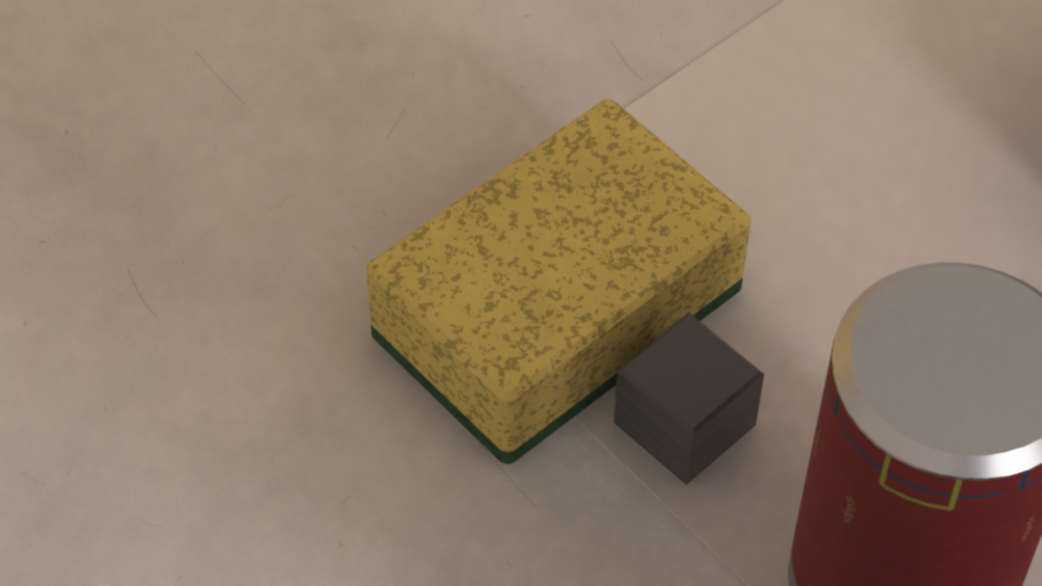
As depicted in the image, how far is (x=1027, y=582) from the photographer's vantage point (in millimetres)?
700

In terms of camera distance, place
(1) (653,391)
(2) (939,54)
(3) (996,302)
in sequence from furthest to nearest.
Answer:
(2) (939,54) > (1) (653,391) > (3) (996,302)

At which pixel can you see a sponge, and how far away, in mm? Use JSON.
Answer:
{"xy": [555, 277], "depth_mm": 716}

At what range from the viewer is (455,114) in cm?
80.3

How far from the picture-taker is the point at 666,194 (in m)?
0.735

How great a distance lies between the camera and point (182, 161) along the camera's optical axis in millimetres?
791

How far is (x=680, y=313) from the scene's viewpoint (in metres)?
0.737

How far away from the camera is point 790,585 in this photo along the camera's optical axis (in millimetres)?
692

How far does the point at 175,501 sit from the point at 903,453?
238 millimetres

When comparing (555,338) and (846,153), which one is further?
(846,153)

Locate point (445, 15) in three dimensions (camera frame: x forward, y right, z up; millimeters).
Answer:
(829, -26, 97)

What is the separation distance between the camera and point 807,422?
2.402 ft

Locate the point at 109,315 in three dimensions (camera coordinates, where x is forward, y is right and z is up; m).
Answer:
(0.754, -0.131, -0.007)

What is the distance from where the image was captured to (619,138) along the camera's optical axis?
0.748 m

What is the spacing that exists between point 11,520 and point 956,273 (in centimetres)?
29.2

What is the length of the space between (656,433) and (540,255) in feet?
0.212

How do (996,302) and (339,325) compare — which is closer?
(996,302)

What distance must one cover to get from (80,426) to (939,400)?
0.278 metres
